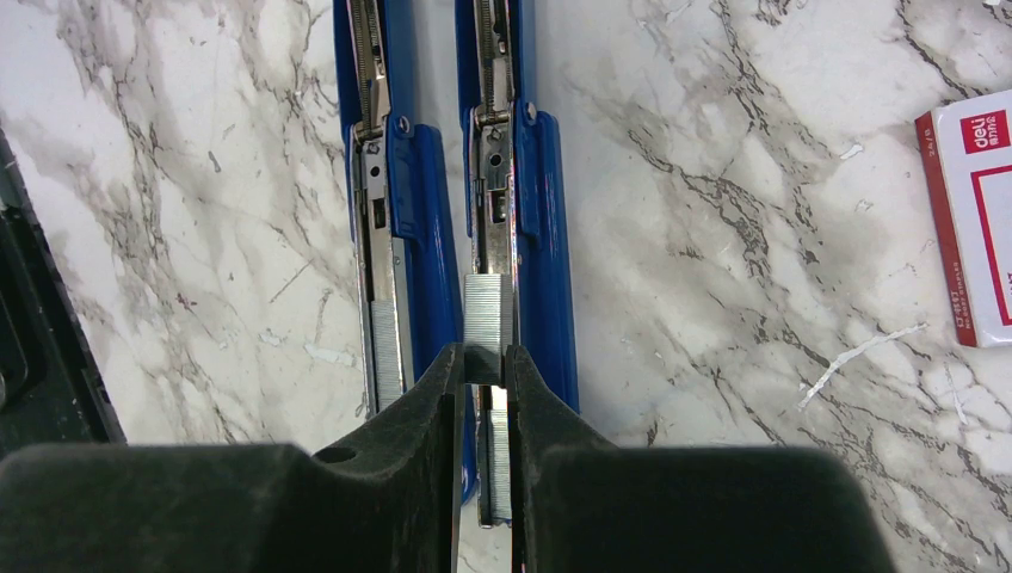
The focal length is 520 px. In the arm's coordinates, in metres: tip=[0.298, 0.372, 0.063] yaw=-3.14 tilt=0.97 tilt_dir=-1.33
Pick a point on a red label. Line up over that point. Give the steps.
Red label: at (985, 128)
Going straight down, the gripper lands at: (537, 347)
Gap right in the image ≈ 0.132 m
Gap up in the image ≈ 0.061 m
Image right, in the arm's axes = (cos(yaw), sin(yaw)) = (cos(-3.14), sin(-3.14)) = (-1.000, -0.002)
Image up, in the arm's axes = (-sin(yaw), cos(yaw)) = (0.002, -1.000)
Move = gap right × image right + gap up × image up = 0.132 × (-1.000, -0.002) + 0.061 × (0.002, -1.000) = (-0.132, -0.061) m
New position = tip + move = (0.298, 0.372) + (-0.132, -0.061) = (0.166, 0.311) m
Length of the move = √((-0.132)² + (-0.061)²) = 0.145 m
Lined up before the move (within 0.02 m)? 0.145 ≥ 0.02, so no
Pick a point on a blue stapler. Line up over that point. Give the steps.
Blue stapler: at (399, 202)
Going straight down, the gripper lands at: (537, 347)
Gap right in the image ≈ -0.043 m
Gap up in the image ≈ 0.052 m
Image right, in the arm's axes = (cos(yaw), sin(yaw)) = (cos(-3.14), sin(-3.14)) = (-1.000, -0.002)
Image up, in the arm's axes = (-sin(yaw), cos(yaw)) = (0.002, -1.000)
Move = gap right × image right + gap up × image up = -0.043 × (-1.000, -0.002) + 0.052 × (0.002, -1.000) = (0.043, -0.052) m
New position = tip + move = (0.298, 0.372) + (0.043, -0.052) = (0.341, 0.320) m
Length of the move = √(0.043² + (-0.052)²) = 0.067 m
Lined up before the move (within 0.02 m)? 0.067 ≥ 0.02, so no
